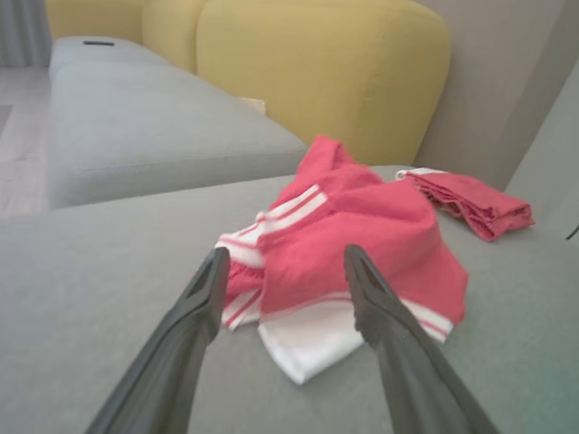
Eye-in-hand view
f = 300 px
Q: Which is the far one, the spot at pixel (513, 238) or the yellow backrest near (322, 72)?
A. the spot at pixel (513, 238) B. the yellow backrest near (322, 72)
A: B.
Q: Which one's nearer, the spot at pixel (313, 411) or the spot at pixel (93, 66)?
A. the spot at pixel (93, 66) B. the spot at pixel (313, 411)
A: B.
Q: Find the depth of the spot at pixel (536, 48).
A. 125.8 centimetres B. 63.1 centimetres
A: B.
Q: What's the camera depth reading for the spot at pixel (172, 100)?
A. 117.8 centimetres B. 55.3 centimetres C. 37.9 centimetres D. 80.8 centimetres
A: D.
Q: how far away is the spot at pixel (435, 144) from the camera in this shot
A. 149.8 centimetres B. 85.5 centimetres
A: B.
